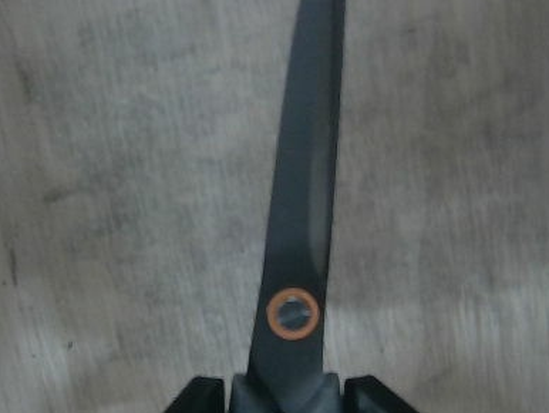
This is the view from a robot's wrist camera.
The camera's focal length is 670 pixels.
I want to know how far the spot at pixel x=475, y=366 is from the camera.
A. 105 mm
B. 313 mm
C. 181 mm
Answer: C
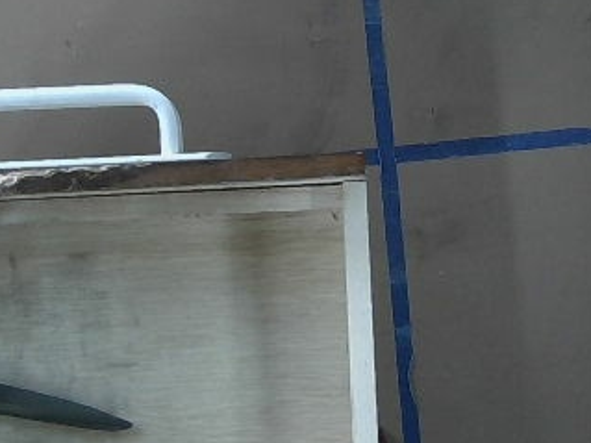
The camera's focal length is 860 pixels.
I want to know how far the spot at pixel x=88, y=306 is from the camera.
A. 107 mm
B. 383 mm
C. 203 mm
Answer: B
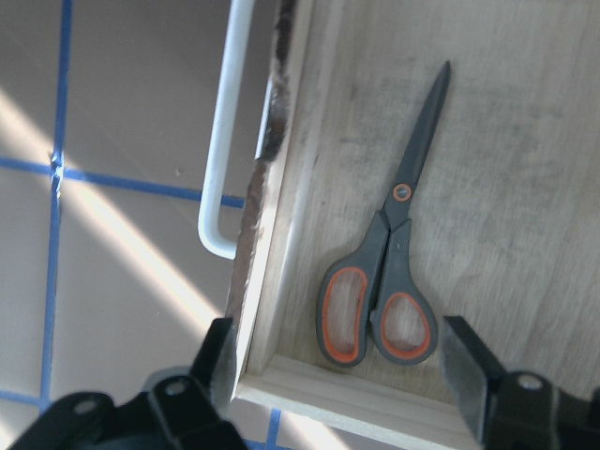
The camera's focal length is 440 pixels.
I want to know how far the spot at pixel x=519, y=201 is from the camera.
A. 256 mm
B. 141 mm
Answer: A
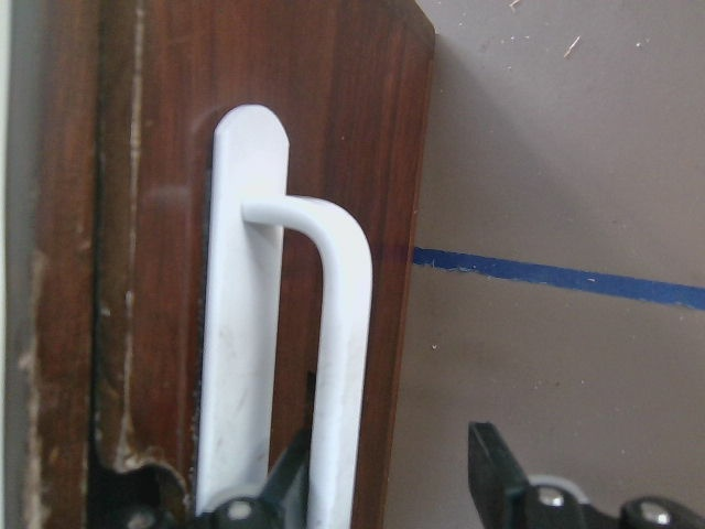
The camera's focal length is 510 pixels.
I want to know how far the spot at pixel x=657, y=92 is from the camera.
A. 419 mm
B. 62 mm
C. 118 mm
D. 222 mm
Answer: D
